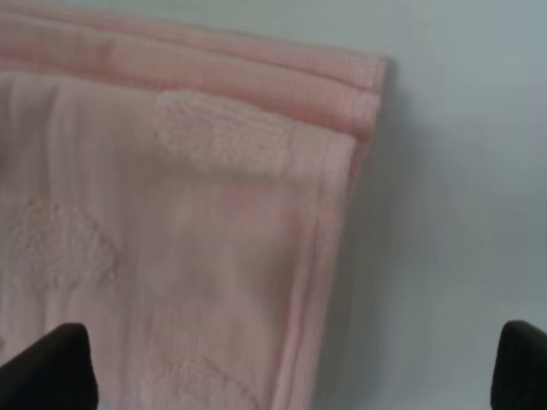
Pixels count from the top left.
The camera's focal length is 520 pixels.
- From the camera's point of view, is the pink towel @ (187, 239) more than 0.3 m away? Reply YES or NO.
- NO
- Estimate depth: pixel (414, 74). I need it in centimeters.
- 14.6 cm
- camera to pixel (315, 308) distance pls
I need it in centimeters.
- 15.6 cm
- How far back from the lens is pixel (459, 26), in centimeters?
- 14.1 cm
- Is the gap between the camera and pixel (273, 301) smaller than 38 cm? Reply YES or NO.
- YES
